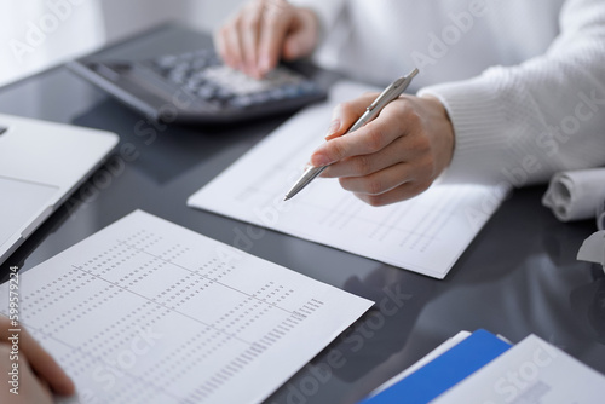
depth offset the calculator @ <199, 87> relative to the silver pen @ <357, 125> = 0.17 meters
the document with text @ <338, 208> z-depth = 0.74 meters
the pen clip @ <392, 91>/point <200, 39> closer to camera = the pen clip @ <392, 91>
